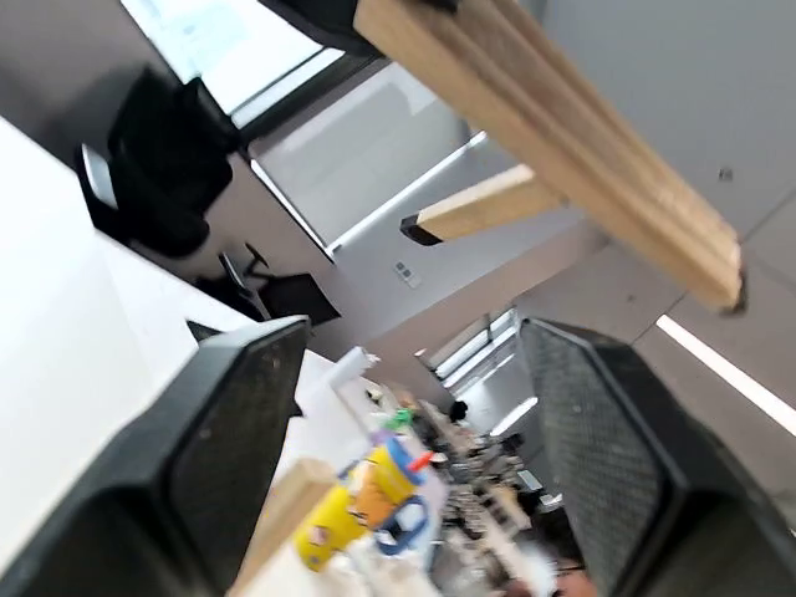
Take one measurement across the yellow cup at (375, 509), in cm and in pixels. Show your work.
True span ~ 21.3 cm
Opposite edges: (310, 568), (417, 472)
Span in the image = sqrt((417 - 310)**2 + (568 - 472)**2) = 144 px
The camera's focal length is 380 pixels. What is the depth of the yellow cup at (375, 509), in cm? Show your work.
Distance = focal length * true span / span in the image = 380 * 21.3 / 144 = 56.2 cm
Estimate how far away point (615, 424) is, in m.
0.063
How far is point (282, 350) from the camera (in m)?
0.084
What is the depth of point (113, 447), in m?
0.054
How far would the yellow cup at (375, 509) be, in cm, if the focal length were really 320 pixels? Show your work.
Distance = focal length * true span / span in the image = 320 * 21.3 / 144 = 47.3 cm
